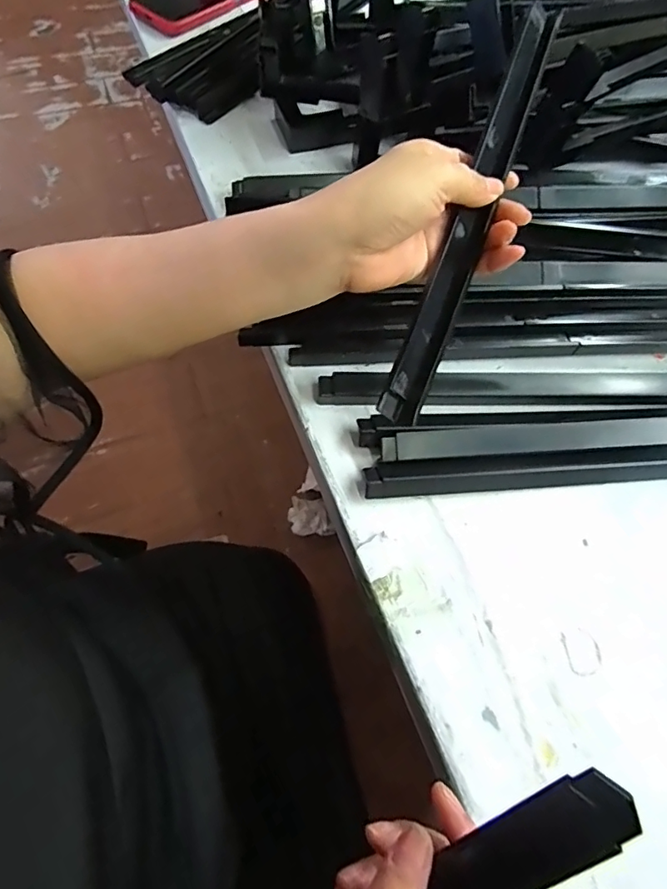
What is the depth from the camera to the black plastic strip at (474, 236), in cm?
30.9
